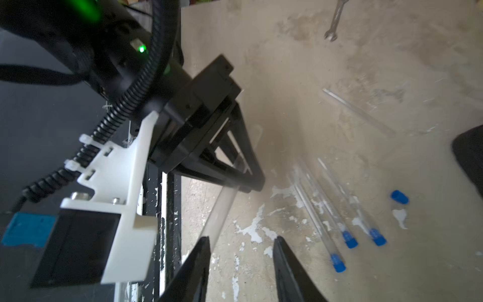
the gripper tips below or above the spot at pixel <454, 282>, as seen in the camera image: above
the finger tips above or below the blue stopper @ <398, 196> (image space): below
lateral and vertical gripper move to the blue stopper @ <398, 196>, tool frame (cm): 26 to the right; 10 down
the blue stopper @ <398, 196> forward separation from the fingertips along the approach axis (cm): 16
